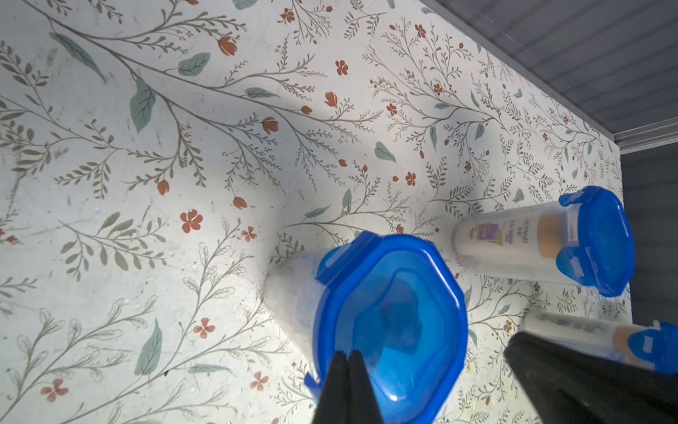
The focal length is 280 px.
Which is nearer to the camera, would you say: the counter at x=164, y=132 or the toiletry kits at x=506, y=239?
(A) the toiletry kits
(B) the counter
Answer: (B)
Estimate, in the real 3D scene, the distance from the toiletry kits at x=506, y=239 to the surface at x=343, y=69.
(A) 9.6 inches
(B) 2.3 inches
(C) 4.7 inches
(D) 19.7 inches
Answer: (A)
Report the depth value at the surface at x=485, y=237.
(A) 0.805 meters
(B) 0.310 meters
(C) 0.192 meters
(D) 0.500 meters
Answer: (B)
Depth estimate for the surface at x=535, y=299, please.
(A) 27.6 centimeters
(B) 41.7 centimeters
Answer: (B)
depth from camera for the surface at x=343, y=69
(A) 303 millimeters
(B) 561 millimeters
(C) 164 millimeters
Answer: (A)
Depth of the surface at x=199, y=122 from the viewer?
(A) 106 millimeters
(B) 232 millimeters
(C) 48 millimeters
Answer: (B)
